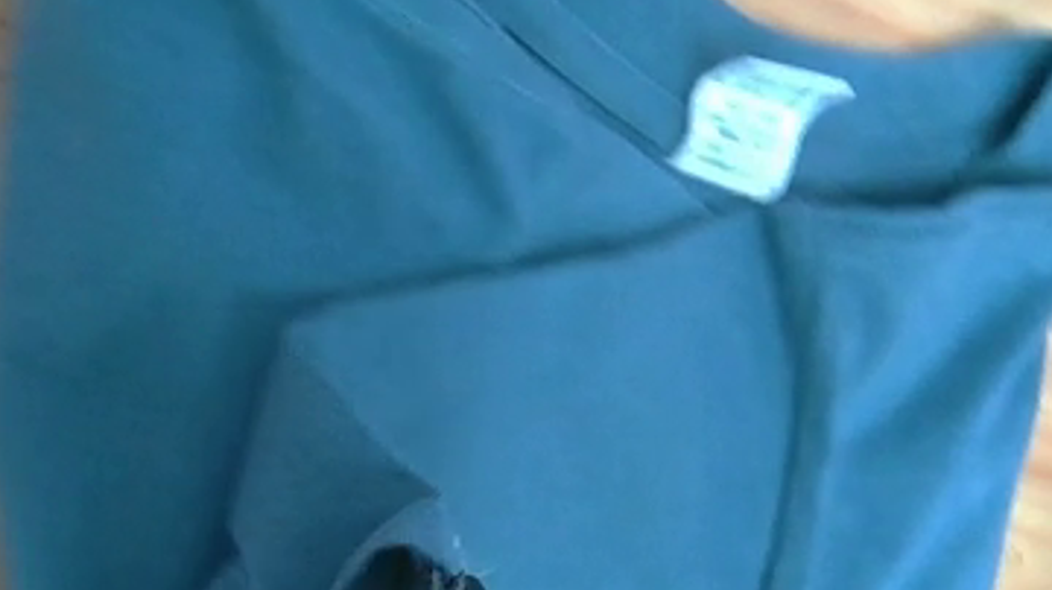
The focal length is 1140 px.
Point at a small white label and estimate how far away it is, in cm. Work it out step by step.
Location: (755, 106)
Edges: (739, 194), (782, 64)
Span in the image = √((782 − 739)² + (194 − 64)²) = 137 px
True span ≈ 2.6 cm
Distance from the camera = focal length × true span / span in the image = 1140 × 2.6 / 137 = 21.6 cm
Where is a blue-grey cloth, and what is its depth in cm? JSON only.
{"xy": [357, 276], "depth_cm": 18.0}
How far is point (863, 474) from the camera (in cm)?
25.0
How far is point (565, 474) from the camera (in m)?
0.211
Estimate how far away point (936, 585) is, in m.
0.268
